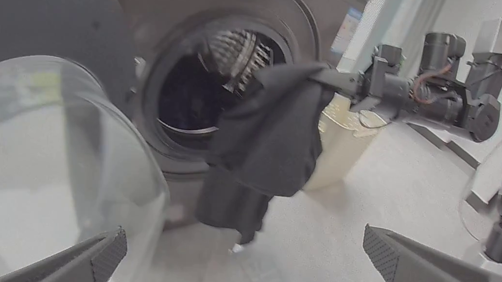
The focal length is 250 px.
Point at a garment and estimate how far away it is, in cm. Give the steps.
Position in the image: (264, 151)
Edges: (217, 130), (315, 165)
Size in the image = √((315 − 217)² + (165 − 130)²) = 104 px
Real size ≈ 15.0 cm
Distance from the camera = focal length × real size / size in the image = 250 × 15.0 / 104 = 36.1 cm
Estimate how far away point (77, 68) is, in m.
0.190
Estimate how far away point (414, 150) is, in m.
1.834
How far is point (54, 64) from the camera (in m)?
0.159
